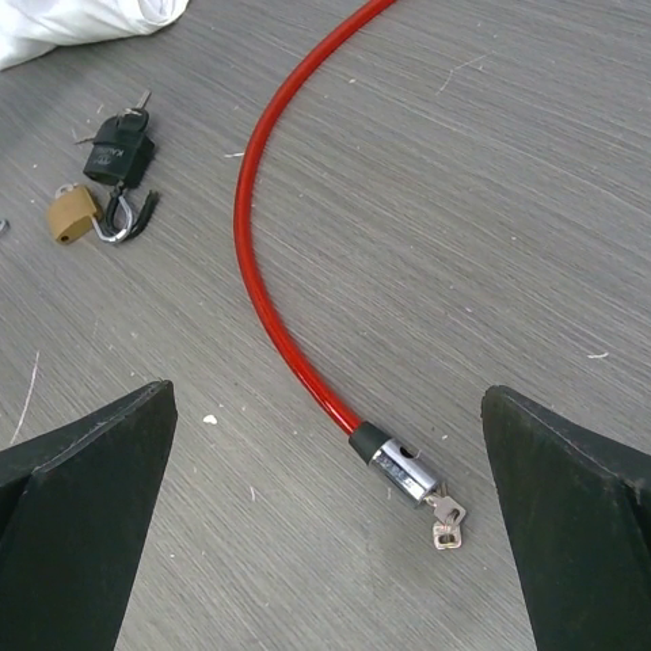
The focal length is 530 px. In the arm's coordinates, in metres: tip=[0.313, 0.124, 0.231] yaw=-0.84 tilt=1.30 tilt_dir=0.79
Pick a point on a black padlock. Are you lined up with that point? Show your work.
Black padlock: pixel (122, 149)
Going straight down, the gripper lands at: (402, 488)
Error right in the image ≈ -0.238 m
Error up in the image ≈ 0.306 m
Image right, in the arm's axes = (cos(yaw), sin(yaw)) = (cos(-0.84), sin(-0.84)) = (0.667, -0.745)
Image up, in the arm's axes = (-sin(yaw), cos(yaw)) = (0.745, 0.667)
Move = error right × image right + error up × image up = -0.238 × (0.667, -0.745) + 0.306 × (0.745, 0.667) = (0.069, 0.381) m
Target = tip + move = (0.313, 0.124) + (0.069, 0.381) = (0.382, 0.505) m
Length of the move = √(0.069² + 0.381²) = 0.387 m
Lined up (within 0.02 m)? 0.387 ≥ 0.02, so no
